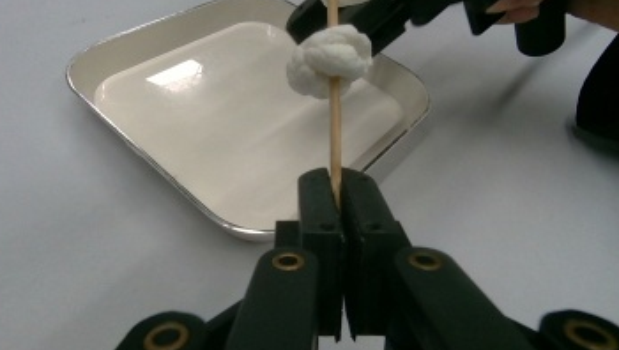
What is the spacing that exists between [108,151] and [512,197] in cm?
20.3

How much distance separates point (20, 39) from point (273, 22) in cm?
15.5

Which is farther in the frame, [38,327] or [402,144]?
[402,144]

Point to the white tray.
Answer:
(183, 182)

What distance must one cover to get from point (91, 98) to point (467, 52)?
10.17 inches

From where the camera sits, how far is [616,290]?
0.578ft

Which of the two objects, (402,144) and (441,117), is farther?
(441,117)

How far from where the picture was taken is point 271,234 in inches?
5.76

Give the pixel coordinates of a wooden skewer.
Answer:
[331, 99]

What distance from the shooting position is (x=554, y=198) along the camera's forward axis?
20.8 cm

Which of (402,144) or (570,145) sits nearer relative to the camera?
(402,144)

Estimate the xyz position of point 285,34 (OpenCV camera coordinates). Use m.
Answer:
(-0.017, -0.096, 0.263)

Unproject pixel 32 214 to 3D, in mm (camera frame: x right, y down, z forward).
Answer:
(-112, 16, 149)

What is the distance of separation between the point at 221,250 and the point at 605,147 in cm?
24.1

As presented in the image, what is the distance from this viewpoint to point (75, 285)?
0.135 m

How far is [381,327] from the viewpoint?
0.254ft

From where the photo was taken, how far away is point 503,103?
258 millimetres

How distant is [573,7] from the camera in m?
0.216

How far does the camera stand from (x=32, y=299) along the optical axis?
0.424ft
